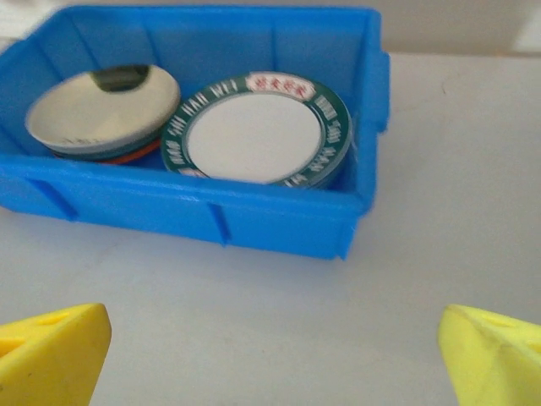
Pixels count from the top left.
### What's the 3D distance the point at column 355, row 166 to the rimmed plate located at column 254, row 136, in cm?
13.7cm

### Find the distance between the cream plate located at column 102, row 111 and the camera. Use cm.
37.0cm

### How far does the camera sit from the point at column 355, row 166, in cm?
22.4cm

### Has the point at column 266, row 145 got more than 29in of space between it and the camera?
nope

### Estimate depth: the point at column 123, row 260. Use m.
0.290m

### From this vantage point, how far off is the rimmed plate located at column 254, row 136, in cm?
33.3cm

